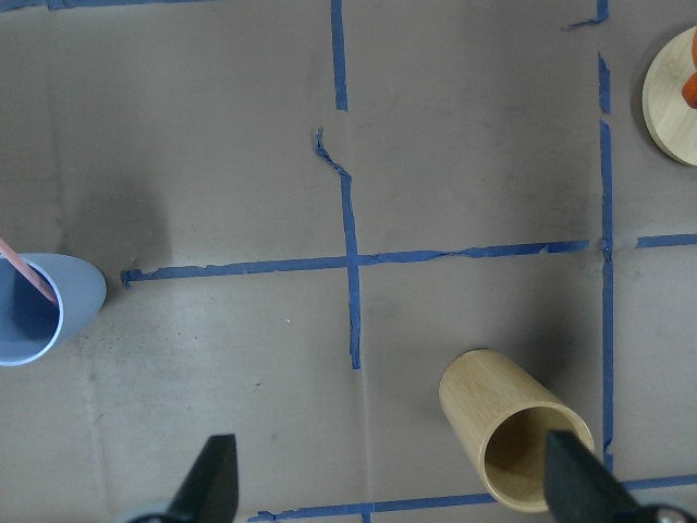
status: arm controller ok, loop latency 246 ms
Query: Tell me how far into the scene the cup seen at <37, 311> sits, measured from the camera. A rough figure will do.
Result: 425 millimeters
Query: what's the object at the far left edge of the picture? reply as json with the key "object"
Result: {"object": "blue cup"}
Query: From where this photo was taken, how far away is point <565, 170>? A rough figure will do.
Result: 456 millimeters
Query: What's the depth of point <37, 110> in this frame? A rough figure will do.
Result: 434 millimeters
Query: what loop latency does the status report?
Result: the loop latency is 246 ms.
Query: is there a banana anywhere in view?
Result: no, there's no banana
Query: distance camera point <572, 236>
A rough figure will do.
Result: 463 millimeters
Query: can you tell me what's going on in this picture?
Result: a gripper hovers over a brown surface marked with blue tape, with a blue cup, a wooden cylinder and part of a round wooden piece lying around.
